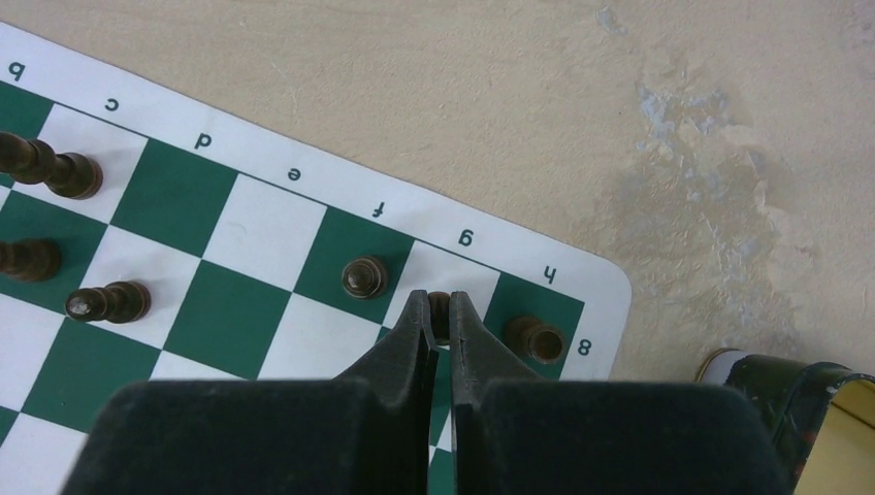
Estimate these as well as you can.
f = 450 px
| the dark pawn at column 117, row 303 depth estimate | 15.4 centimeters |
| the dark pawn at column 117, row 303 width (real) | 1.2 centimeters |
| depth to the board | 17.4 centimeters |
